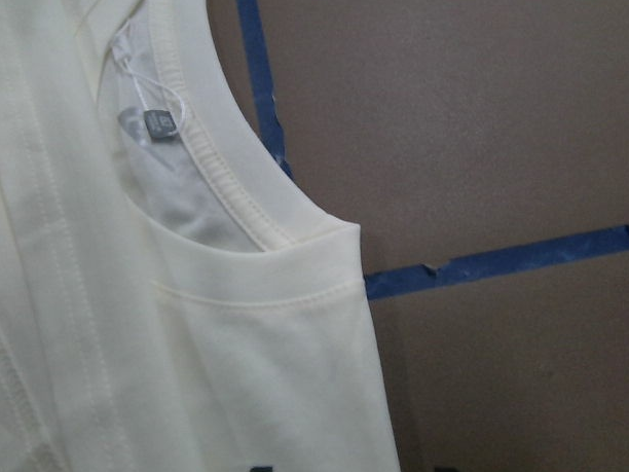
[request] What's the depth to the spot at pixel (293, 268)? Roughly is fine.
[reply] 18 cm from the camera.
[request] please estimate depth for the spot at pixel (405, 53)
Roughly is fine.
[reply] Looks like 21 cm.
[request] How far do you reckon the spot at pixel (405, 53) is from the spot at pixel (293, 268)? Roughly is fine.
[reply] They're about 11 cm apart.
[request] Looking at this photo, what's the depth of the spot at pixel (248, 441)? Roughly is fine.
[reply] 16 cm.
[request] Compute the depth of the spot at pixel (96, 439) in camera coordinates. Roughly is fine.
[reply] Roughly 16 cm.
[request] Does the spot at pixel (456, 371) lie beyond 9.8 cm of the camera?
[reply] yes
